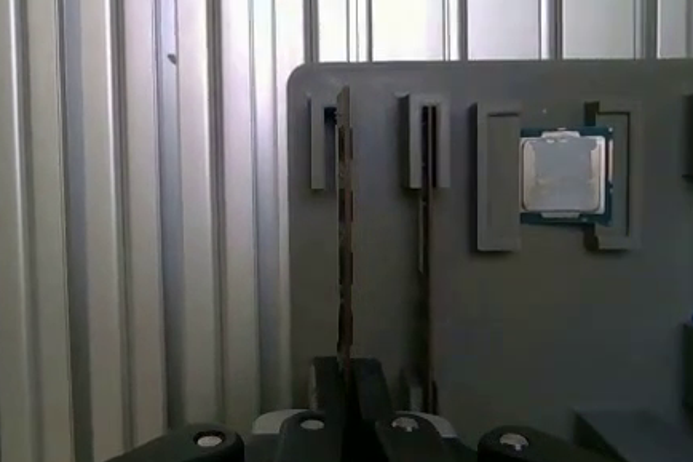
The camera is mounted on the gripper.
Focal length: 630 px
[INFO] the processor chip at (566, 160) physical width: 0.033 m
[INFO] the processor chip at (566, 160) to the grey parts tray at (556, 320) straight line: 0.066 m
